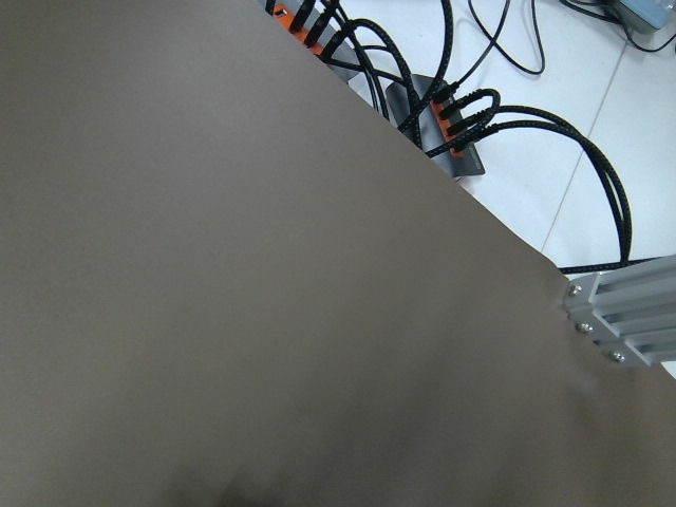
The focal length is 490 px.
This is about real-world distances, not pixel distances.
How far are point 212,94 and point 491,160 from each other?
0.291 m

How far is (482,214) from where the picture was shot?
335 mm

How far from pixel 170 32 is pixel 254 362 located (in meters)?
0.189

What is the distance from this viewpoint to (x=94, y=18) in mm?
259

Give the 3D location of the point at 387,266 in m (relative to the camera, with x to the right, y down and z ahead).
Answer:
(0.029, 0.006, 0.292)

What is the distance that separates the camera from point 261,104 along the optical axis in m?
0.288

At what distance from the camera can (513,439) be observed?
29.5 centimetres

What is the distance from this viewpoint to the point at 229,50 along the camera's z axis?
0.289m

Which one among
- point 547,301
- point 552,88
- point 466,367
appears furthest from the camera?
point 552,88

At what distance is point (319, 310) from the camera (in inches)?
10.45

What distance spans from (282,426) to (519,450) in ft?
0.494

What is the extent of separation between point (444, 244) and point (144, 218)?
180 mm

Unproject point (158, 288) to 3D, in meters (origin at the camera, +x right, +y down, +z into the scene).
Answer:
(-0.085, 0.015, 0.233)

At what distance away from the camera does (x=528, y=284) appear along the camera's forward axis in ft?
1.100

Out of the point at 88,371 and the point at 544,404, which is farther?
the point at 544,404

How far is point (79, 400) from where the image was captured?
0.206m

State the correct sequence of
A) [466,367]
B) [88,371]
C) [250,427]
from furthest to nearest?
1. [466,367]
2. [250,427]
3. [88,371]

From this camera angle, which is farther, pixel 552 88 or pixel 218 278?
pixel 552 88

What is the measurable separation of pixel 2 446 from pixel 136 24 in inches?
8.53

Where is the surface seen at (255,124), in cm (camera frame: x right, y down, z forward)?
(-4.8, -7.6, 28.2)

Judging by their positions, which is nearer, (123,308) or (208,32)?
(123,308)

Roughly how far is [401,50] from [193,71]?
0.243m

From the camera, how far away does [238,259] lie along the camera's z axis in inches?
10.01
